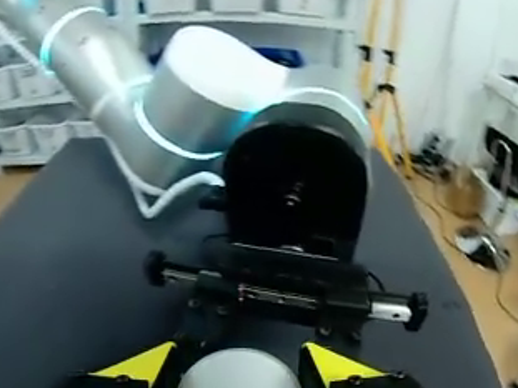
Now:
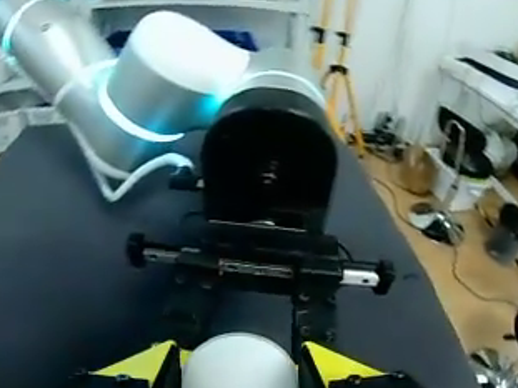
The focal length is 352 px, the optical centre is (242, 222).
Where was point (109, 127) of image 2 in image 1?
[145, 142]
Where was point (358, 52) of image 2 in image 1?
[405, 70]
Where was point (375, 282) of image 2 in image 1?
[407, 317]
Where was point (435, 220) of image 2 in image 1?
[481, 244]
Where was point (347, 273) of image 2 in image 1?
[376, 307]
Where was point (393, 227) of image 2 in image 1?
[436, 252]
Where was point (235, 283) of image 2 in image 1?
[255, 311]
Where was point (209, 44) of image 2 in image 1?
[245, 60]
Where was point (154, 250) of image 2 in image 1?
[173, 271]
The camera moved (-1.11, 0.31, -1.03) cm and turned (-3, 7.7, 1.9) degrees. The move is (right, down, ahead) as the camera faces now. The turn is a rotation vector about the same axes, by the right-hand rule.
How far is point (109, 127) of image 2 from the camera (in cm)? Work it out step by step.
In image 1: (145, 142)
Lens distortion: too large to triangulate
Estimated depth ≈ 31.4 cm
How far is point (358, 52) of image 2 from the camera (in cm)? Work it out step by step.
In image 1: (405, 70)
Lens distortion: too large to triangulate
Estimated depth ≈ 206.9 cm
